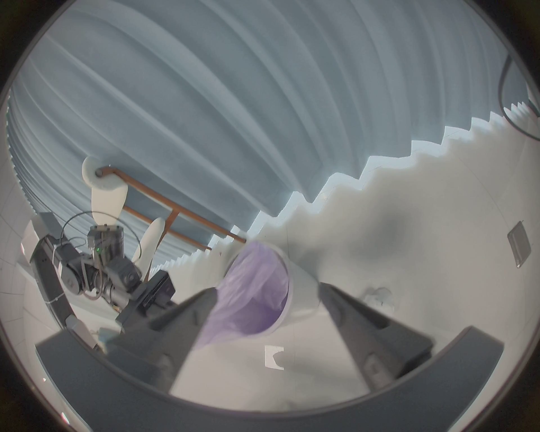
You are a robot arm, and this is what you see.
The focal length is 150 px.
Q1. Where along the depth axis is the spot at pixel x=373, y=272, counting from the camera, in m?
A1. 0.359

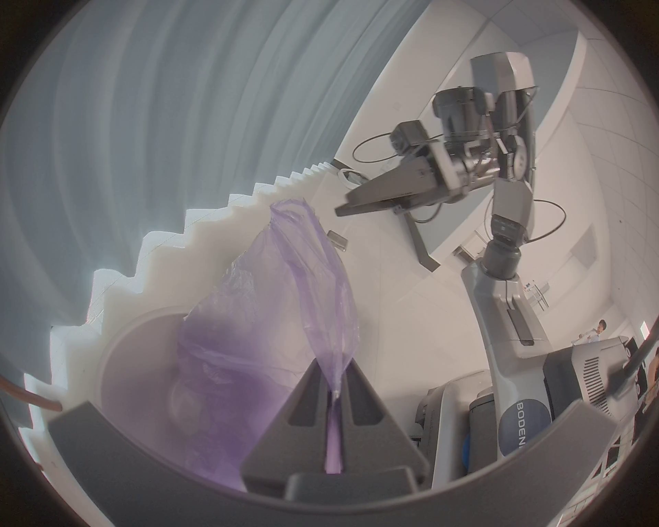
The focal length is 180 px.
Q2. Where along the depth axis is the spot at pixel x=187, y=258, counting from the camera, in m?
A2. 0.493

